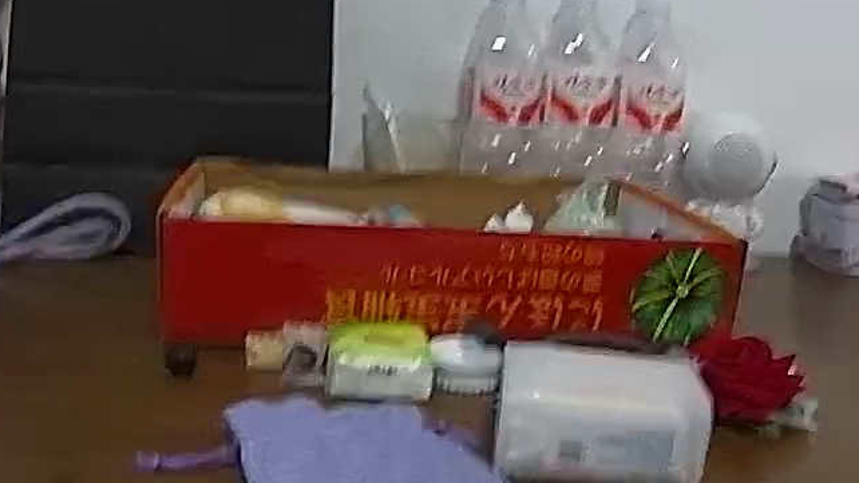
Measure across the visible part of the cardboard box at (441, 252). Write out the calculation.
Real span ≈ 32.2 cm
Edge pixels: (159, 252), (744, 252)
Span in the image = 744 - 159 = 585 px
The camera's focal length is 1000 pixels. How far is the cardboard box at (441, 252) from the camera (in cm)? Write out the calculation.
Distance = focal length * real span / span in the image = 1000 * 32.2 / 585 = 55.0 cm
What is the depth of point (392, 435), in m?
0.405
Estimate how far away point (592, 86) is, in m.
0.804
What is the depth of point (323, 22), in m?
0.723
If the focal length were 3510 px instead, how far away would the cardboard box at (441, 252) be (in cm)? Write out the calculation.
Distance = focal length * real span / span in the image = 3510 * 32.2 / 585 = 193.2 cm
